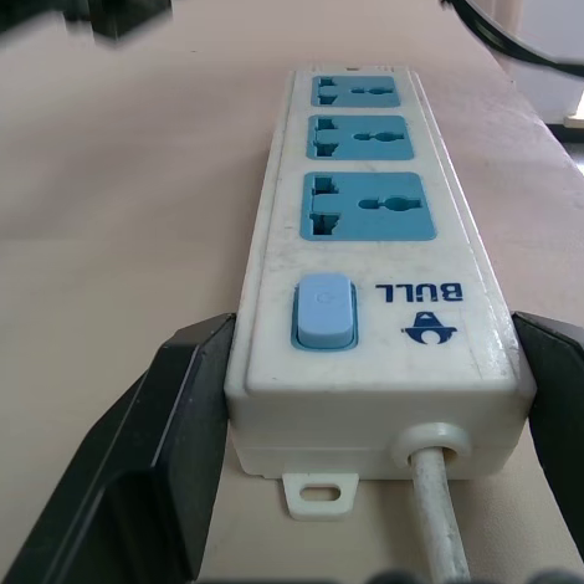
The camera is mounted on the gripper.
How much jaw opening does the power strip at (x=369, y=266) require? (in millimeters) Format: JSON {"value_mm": 59}
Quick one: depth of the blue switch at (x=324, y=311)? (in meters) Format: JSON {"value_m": 0.096}
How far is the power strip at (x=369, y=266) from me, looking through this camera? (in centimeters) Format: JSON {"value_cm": 11.1}
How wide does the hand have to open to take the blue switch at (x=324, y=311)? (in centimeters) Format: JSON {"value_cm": 1.2}
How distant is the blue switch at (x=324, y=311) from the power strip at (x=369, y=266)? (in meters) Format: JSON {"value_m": 0.021}
